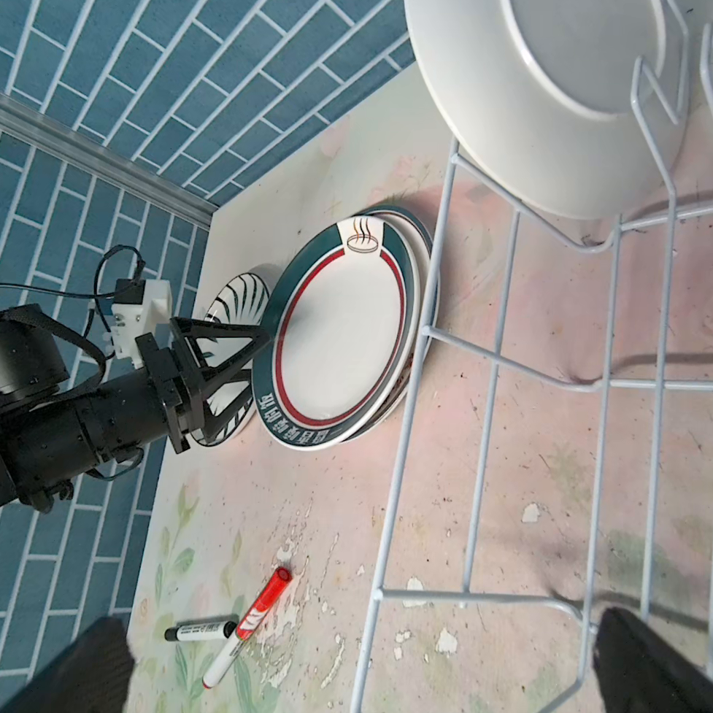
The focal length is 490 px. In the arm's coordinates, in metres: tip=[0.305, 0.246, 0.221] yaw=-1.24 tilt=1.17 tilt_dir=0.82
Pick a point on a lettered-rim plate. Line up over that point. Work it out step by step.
Lettered-rim plate: pixel (301, 432)
Where the gripper would land: (699, 630)
Error right in the picture ≈ -0.250 m
Error up in the picture ≈ 0.143 m
Picture right, in the arm's axes = (cos(yaw), sin(yaw)) = (cos(-1.24), sin(-1.24)) = (0.325, -0.946)
Picture up, in the arm's axes = (-sin(yaw), cos(yaw)) = (0.946, 0.325)
Move = error right × picture right + error up × picture up = -0.250 × (0.325, -0.946) + 0.143 × (0.946, 0.325) = (0.054, 0.283) m
Goal = tip + move = (0.305, 0.246) + (0.054, 0.283) = (0.359, 0.529) m
Length of the move = √(0.054² + 0.283²) = 0.288 m
Lined up already (within 0.02 m)? 0.288 ≥ 0.02, so no
